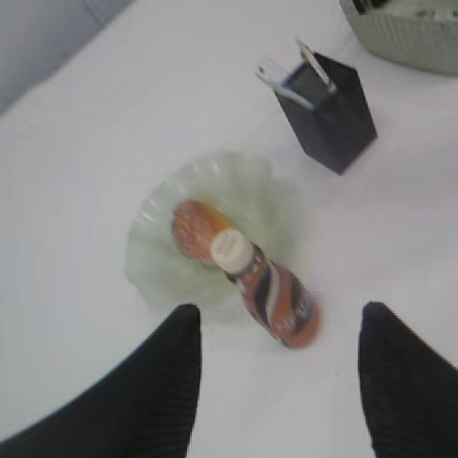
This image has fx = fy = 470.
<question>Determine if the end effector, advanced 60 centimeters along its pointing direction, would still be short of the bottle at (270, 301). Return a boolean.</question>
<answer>False</answer>
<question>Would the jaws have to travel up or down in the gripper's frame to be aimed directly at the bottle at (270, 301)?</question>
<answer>Down</answer>
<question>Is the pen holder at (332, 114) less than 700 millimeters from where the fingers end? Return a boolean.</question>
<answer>True</answer>
